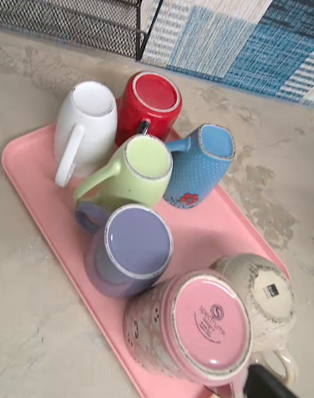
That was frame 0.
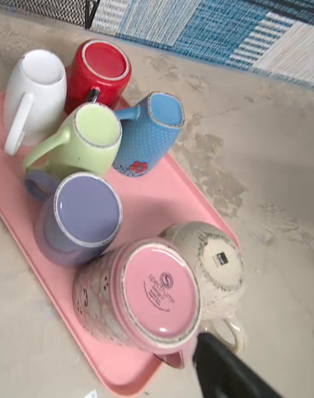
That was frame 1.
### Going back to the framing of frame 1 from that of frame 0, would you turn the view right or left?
Right

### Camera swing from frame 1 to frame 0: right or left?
Left

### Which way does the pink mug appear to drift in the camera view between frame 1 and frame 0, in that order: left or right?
Right

